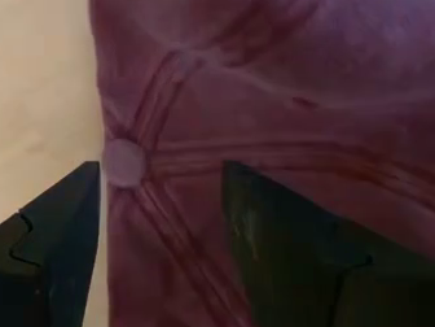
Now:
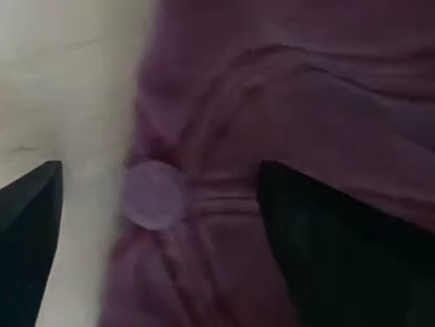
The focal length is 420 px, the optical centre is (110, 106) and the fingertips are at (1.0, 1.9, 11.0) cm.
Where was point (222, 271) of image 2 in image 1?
[189, 220]
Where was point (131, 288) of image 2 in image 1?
[123, 236]
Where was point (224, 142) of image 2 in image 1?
[167, 121]
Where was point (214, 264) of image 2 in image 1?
[183, 214]
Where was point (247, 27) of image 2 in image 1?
[156, 41]
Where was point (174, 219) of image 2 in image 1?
[138, 180]
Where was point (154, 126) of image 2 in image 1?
[116, 117]
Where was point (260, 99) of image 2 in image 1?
[185, 88]
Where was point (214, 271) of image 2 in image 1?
[184, 220]
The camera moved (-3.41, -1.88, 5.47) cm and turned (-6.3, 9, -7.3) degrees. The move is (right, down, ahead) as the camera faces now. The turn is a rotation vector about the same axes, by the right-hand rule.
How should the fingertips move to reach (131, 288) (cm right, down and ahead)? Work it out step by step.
Same point in image 1: (123, 236)
Lens distortion: small
With the camera's turn undone = (123, 236) rotated by (6.3, -9, 7.3) degrees = (44, 184)
Shift in y = 184 − 288 = -104 px
Pixels from centre = 184 − 106 = 78 px
Depth = (focal length × move down − pixels from centre × move ahead) / shift = (420 × (-1.88) − 78 × 5.47) / (-104) = (-789.6 − 426.66) / (-104) = -1216.26 / (-104) = 11.7 cm
Right of the camera = (x − centre x) × depth / focal length = (131 − 110) × 11.7 / 420 = 0.6 cm
Down from the camera = (y − centre y) × depth / focal length = (288 − 106) × 11.7 / 420 = 5.1 cm
Offset = (right, down, depth) − fingertips = (0.6, 5.1, 11.7) − (1.0, 1.9, 11.0) = (-0.4, 3.2, 0.7) cm
Between the fingers? no
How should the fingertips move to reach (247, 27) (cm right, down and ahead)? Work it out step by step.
Same point in image 1: (156, 41)
Lens distortion: small
With the camera's turn undone = (156, 41) rotated by (6.3, -9, 7.3) degrees = (101, -4)
Shift in x = 101 − 247 = -146 px
Pixels from centre = 101 − 110 = -9 px
Depth = (focal length × move right − pixels from centre × move ahead) / shift = (420 × (-3.41) − (-9) × 5.47) / (-146) = (-1432.2 − (-49.23)) / (-146) = -1382.97 / (-146) = 9.5 cm
Right of the camera = (x − centre x) × depth / focal length = (247 − 110) × 9.5 / 420 = 3.1 cm
Down from the camera = (y − centre y) × depth / focal length = (27 − 106) × 9.5 / 420 = -1.8 cm
Offset = (right, down, depth) − fingertips = (3.1, -1.8, 9.5) − (1.0, 1.9, 11.0) = (2.1, -3.7, -1.5) cm
Between the fingers? no
